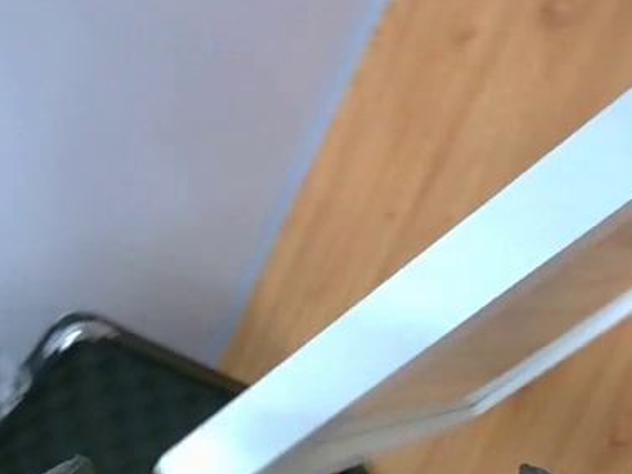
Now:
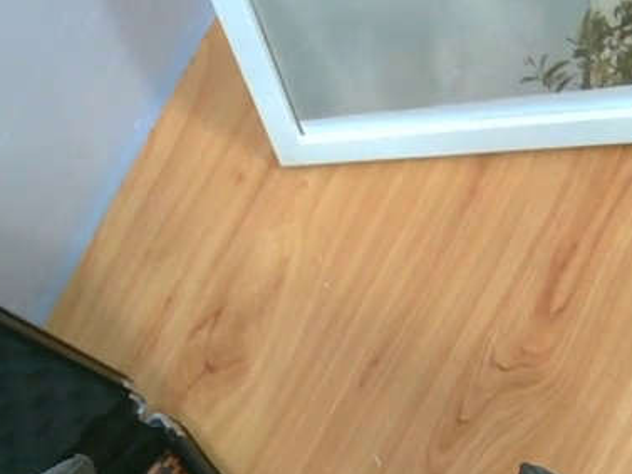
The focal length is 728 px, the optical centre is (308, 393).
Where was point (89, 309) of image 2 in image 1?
[259, 342]
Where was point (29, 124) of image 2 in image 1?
[201, 188]
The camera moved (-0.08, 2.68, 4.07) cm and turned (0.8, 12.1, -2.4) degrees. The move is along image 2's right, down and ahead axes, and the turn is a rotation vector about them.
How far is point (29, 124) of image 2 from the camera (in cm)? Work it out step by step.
Same point in image 1: (201, 188)
Lens distortion: small
With the camera's turn undone = (201, 188) rotated by (-0.8, -12.1, 2.4) degrees = (46, 180)
Disparity in y = 180 - 124 = 56 px
Pixels from centre = 180 - 393 = -213 px
Depth = (focal length * move down - pixels from centre * move ahead) / disparity = (728 * 2.68 - (-213) * 4.07) / 56 = (1951.04 - (-866.91)) / 56 = 2817.95 / 56 = 50.3 cm
